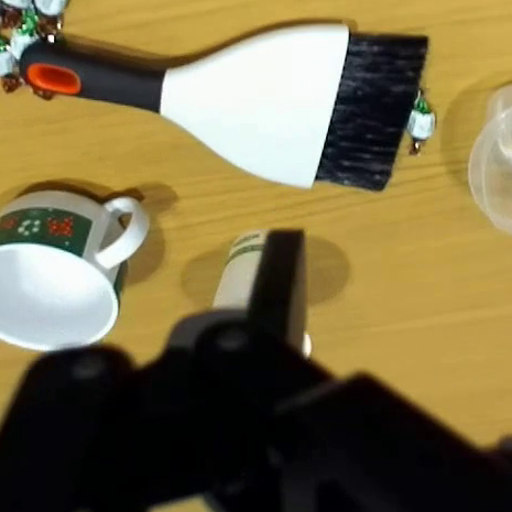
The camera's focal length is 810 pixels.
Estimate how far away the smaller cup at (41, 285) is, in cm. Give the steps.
Physical size ~ 13.8 cm
Edges: (20, 346), (75, 194)
Apparent size = sqrt((75 - 20)**2 + (346 - 194)**2) = 162 px
Distance from the camera = focal length * physical size / apparent size = 810 * 13.8 / 162 = 69.0 cm
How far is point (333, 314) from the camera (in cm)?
78.7
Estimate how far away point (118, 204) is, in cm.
66.4
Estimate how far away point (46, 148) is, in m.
0.654
